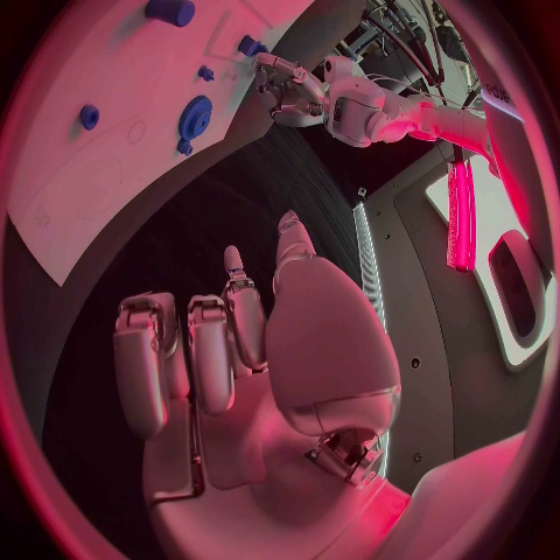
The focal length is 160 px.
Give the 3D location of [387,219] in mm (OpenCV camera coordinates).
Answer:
(1932, -834, 2262)

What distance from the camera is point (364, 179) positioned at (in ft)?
9.33

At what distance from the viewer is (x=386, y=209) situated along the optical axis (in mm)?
2385

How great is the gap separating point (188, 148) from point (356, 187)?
371.6cm

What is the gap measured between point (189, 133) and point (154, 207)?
152mm

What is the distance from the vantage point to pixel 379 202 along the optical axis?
264.2cm

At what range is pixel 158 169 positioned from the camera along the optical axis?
17.8 cm

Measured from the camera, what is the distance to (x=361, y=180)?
2.88 m

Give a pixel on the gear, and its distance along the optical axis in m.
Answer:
[195, 117], 0.158 m

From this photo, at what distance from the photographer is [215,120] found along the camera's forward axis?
9.11 inches

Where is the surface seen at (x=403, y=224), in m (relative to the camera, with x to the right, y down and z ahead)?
(1.963, -0.688, 1.926)

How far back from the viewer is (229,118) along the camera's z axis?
27.0 cm

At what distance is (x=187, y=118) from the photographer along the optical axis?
0.490 ft
